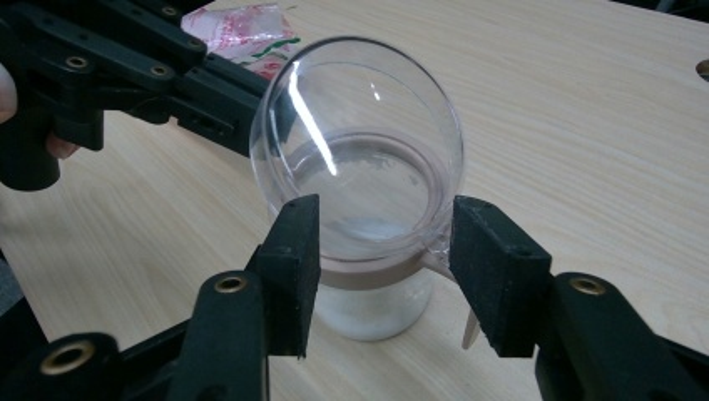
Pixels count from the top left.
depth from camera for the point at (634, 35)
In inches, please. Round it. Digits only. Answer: 14
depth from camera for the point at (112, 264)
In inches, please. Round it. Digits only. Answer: 10
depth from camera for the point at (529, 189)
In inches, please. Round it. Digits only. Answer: 10
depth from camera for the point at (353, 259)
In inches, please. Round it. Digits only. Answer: 6
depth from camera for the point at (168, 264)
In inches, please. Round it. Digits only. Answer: 10
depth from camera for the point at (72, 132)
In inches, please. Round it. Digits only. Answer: 6
